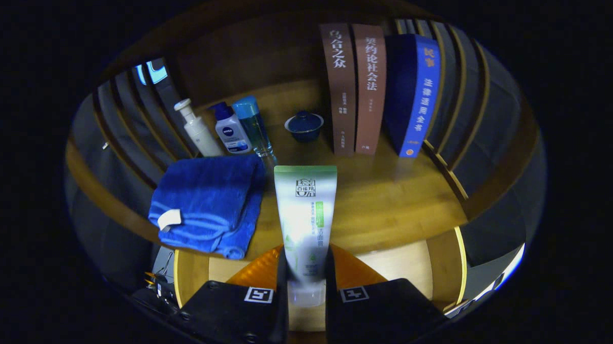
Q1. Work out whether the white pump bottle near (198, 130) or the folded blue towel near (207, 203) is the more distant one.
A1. white pump bottle

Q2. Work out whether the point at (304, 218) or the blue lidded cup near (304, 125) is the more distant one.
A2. blue lidded cup near (304, 125)

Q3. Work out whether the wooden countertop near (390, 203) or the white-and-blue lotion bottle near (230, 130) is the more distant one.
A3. white-and-blue lotion bottle

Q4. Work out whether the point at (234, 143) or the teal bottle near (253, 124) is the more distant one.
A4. point at (234, 143)

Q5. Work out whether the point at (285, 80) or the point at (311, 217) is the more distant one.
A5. point at (285, 80)

